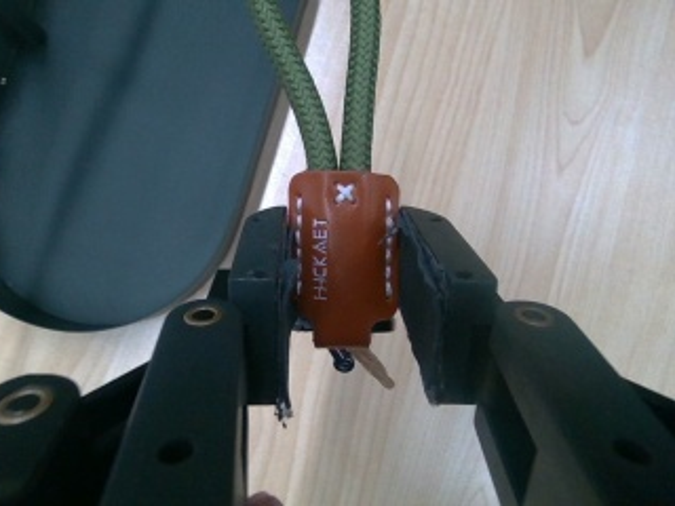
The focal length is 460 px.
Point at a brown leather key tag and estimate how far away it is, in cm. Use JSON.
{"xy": [342, 203], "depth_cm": 9.5}
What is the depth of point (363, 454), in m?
0.246
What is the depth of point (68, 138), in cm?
25.5
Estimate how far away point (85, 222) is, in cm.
25.2
